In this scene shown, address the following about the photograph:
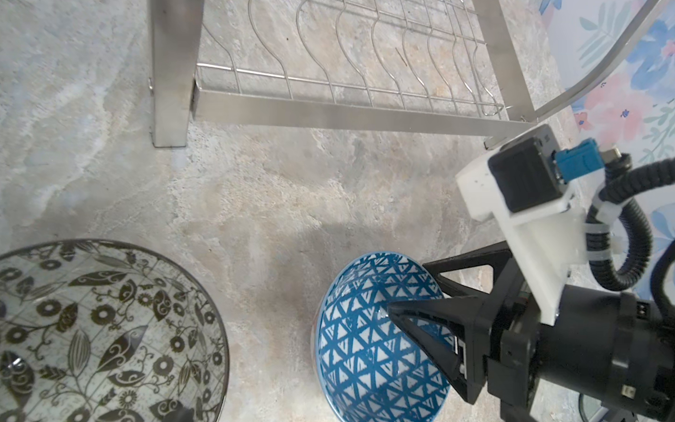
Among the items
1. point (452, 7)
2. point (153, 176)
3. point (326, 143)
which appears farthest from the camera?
point (452, 7)

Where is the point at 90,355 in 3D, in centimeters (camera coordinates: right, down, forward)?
(-13.5, 7.4, 17.6)

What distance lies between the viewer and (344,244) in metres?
0.282

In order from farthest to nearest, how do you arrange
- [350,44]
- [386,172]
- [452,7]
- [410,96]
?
[452,7], [410,96], [350,44], [386,172]

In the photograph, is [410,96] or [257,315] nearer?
[257,315]

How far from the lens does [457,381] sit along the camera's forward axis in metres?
0.201

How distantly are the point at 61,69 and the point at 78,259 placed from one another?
0.134m

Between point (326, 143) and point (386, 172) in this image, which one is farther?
point (386, 172)

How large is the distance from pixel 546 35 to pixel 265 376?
751 mm

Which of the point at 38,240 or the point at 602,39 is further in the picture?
the point at 602,39

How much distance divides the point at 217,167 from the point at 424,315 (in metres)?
0.183

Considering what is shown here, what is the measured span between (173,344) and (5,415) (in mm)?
71

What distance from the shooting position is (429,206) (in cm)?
34.7

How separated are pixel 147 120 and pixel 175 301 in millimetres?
127

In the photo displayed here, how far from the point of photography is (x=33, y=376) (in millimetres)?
161

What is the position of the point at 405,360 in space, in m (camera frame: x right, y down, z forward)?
(0.056, 0.114, 0.248)

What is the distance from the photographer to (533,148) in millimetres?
137

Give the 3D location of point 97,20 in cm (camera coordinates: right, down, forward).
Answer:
(-16.4, -12.1, 24.1)

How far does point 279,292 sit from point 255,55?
19.4 cm

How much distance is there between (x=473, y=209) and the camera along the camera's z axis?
0.168 m

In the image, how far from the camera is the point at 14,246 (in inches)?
7.22

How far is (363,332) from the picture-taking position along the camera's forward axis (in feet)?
0.824

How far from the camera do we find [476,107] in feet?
1.456
